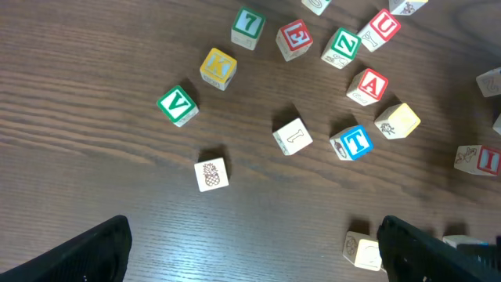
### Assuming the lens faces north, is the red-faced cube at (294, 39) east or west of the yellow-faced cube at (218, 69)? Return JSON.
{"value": "east"}

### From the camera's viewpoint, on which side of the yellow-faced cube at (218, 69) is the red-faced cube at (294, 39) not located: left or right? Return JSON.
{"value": "left"}

